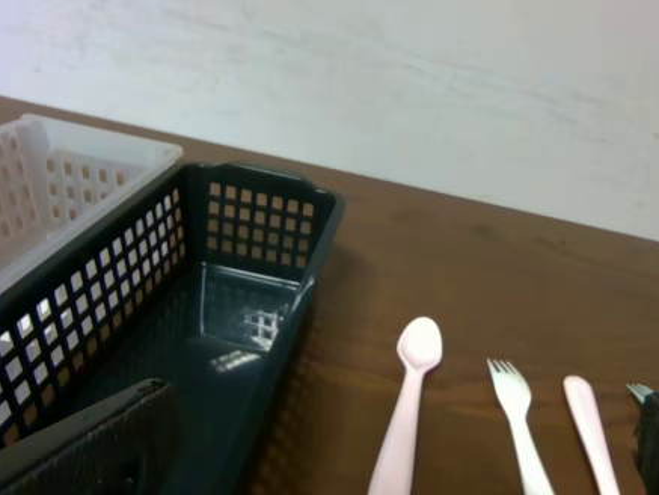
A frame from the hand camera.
- the fork at (514, 393) left-right offset relative to the gripper (centimetres): right by 7.6
- the utensil at (581, 399) lateral displacement relative to the gripper (centimetres): right by 12.5
- claw tip to the white basket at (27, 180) distance (centimetres): 38.5
- the black tray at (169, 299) lateral displacement relative to the gripper (centimetres): left by 17.0
